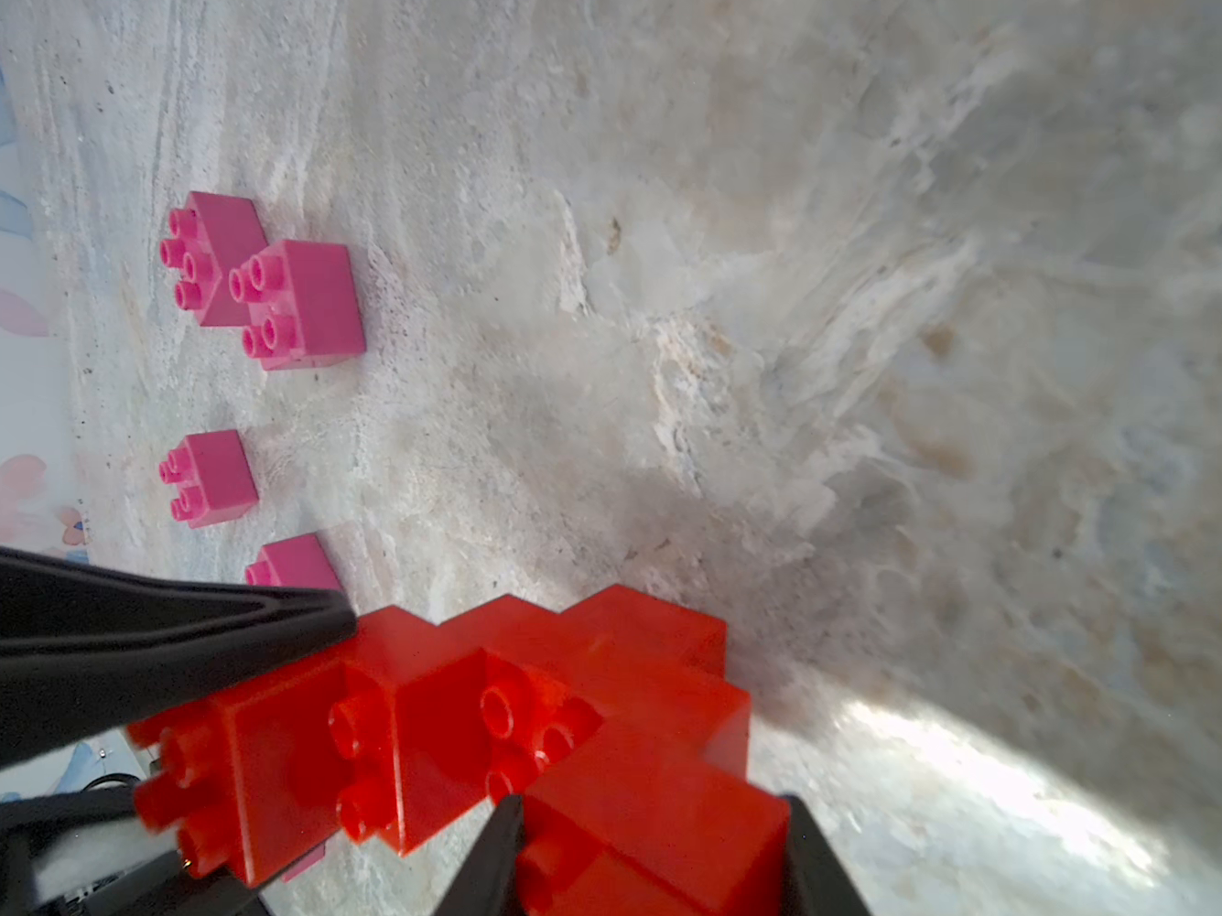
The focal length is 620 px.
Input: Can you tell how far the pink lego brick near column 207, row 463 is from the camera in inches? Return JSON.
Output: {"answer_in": 10.1}
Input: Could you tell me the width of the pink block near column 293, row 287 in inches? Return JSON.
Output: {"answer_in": 1.3}
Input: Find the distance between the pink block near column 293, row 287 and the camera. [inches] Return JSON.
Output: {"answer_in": 7.0}
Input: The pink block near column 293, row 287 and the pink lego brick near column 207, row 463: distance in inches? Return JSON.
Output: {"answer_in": 4.9}
